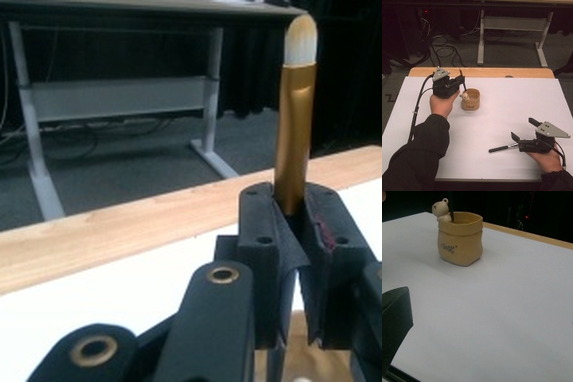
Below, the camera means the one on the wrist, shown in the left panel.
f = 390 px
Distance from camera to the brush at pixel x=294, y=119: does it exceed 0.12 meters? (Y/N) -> N
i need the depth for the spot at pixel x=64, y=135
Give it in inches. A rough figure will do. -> 80
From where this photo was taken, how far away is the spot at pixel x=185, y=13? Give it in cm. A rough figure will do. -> 100
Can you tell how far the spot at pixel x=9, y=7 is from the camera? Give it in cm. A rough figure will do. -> 84
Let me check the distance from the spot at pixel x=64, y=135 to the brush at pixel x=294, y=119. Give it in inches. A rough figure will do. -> 81
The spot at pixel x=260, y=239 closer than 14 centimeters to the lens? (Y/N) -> Y
